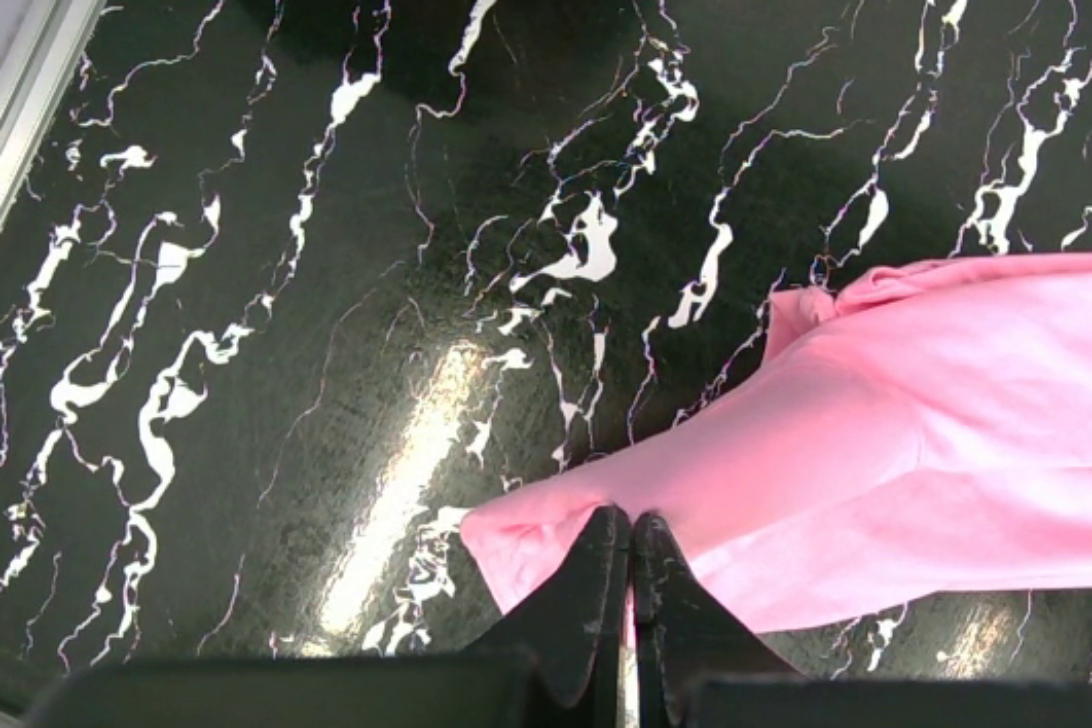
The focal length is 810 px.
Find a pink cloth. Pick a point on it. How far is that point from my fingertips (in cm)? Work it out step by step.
Where the fingertips would meet: pixel (634, 537), depth ≈ 14.9 cm
Pink cloth: pixel (1037, 420), depth ≈ 34.2 cm
Ahead = object depth - fingertip depth = 34.2 - 14.9 = 19.3 cm
Right of the fingertips ≈ 17.0 cm
Down from the fingertips ≈ -2.5 cm
Straight-line distance = √(ahead² + right² + down²) = √(19.3² + 17.0² + (-2.5)²) = 25.8 cm
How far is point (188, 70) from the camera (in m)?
0.35
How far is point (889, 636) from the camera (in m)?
0.38
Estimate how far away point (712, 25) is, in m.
0.36
